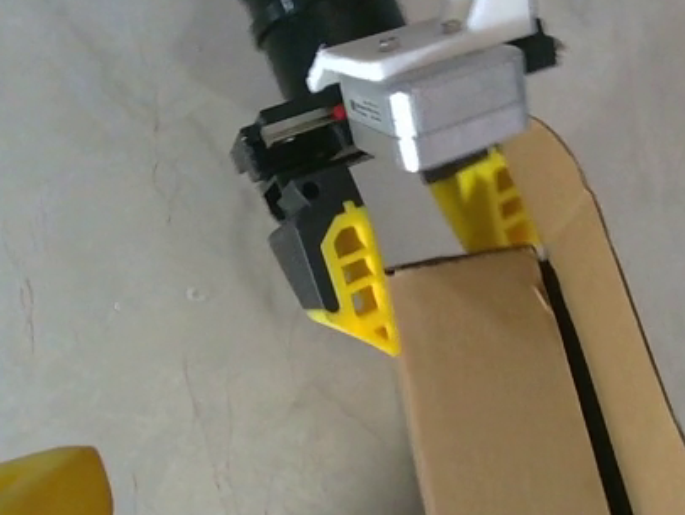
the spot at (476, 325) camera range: 20.3 centimetres
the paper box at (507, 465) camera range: 18.6 centimetres
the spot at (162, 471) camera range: 30.7 centimetres
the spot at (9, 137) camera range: 32.1 centimetres
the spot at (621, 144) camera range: 46.3 centimetres
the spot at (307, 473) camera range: 32.8 centimetres
